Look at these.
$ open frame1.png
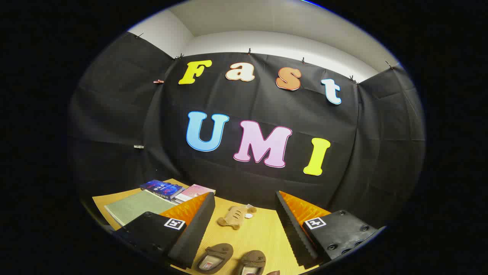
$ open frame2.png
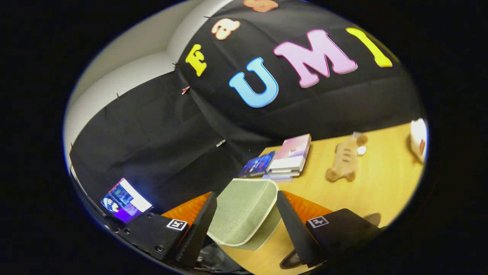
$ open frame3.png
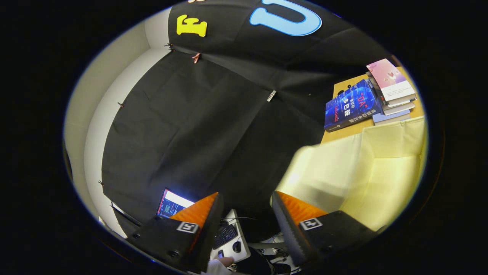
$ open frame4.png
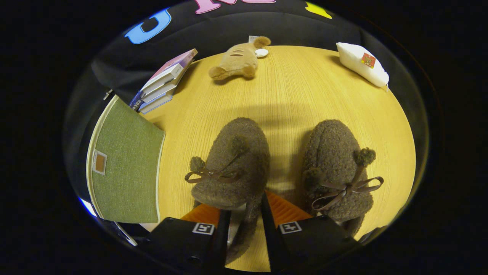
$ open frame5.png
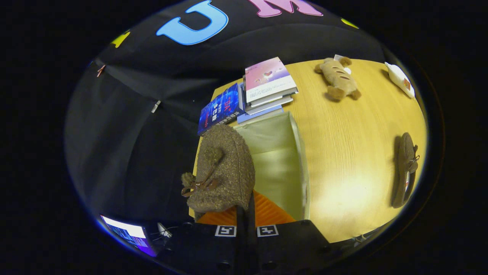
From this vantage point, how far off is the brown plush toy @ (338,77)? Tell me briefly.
Close to 26.1 cm.
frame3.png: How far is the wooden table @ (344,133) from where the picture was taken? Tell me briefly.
Approximately 38.1 cm.
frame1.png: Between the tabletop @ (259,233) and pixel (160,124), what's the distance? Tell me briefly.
Just about 127.6 cm.
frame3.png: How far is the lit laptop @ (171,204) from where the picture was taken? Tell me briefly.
The lit laptop @ (171,204) sits about 58.0 cm away.
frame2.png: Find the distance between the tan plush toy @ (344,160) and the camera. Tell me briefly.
35.6 cm or so.
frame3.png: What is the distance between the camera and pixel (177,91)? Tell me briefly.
That's 78.4 cm.
